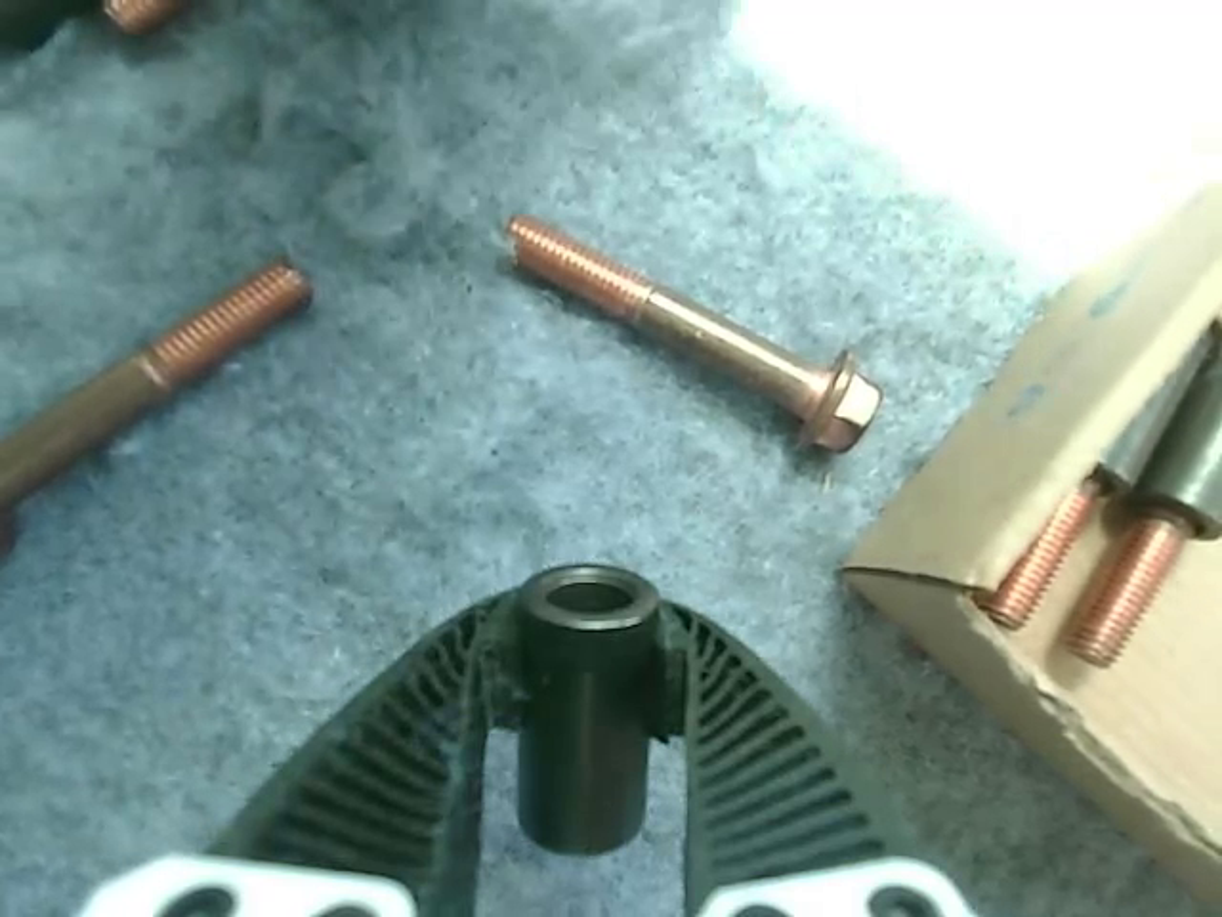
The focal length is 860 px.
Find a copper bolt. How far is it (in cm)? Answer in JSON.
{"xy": [833, 402], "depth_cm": 15.2}
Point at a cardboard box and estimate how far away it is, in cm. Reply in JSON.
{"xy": [1131, 730], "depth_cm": 16.6}
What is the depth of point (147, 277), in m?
0.154
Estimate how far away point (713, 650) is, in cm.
11.3
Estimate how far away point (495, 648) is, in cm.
11.1
